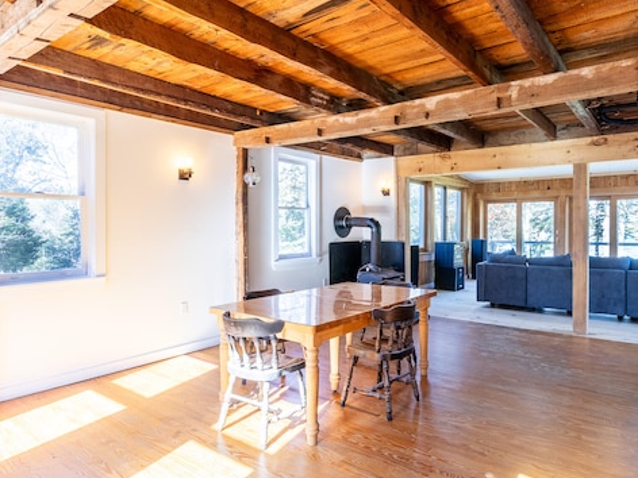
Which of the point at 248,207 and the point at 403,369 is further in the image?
the point at 248,207

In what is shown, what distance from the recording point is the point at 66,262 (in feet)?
13.0

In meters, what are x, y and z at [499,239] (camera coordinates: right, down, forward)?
(4.71, 0.02, 10.96)

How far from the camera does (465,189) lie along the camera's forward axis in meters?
10.7

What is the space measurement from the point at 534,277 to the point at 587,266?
123 cm

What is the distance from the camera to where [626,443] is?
2.57 metres

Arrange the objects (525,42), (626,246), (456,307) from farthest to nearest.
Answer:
(626,246) → (456,307) → (525,42)

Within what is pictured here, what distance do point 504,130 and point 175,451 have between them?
5.32 meters

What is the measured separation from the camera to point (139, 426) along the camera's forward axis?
3006mm

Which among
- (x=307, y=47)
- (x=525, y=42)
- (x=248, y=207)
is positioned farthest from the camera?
(x=248, y=207)

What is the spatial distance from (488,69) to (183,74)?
7.93ft

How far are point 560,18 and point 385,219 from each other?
4.64 metres

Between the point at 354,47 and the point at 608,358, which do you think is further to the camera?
the point at 608,358

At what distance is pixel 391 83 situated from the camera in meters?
3.79

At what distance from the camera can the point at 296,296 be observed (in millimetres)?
3738

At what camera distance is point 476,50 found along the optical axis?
300 centimetres

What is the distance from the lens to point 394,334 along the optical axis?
3.14 meters

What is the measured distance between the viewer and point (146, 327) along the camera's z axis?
440 cm

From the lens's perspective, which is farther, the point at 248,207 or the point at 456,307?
the point at 456,307

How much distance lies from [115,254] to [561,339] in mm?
4987

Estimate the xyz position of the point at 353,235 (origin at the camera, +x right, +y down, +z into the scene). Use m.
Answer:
(0.59, -0.05, 7.20)

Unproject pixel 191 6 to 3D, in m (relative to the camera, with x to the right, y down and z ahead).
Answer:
(-0.65, -1.20, 2.29)

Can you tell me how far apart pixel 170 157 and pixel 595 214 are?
952 cm
